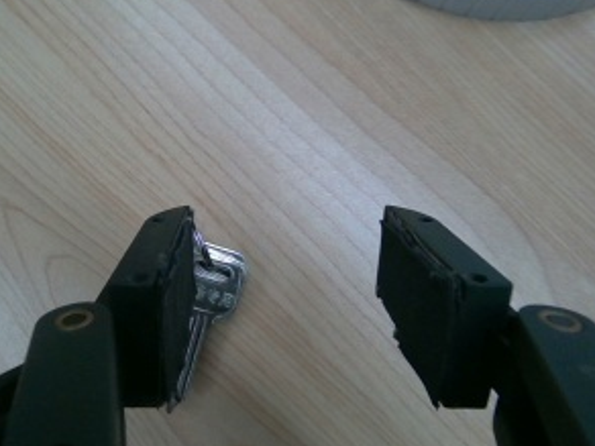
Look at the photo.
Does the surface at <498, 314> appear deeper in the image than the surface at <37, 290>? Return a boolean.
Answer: False
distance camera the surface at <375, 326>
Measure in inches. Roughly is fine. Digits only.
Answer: 7
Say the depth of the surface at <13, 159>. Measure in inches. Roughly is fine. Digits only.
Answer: 7
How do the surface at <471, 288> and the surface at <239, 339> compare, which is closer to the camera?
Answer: surface at <471, 288>
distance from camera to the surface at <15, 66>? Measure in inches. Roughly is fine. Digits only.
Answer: 7
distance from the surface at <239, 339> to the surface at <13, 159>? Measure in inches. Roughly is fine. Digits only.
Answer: 5
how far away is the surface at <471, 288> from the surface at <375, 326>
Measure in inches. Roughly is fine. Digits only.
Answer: 4
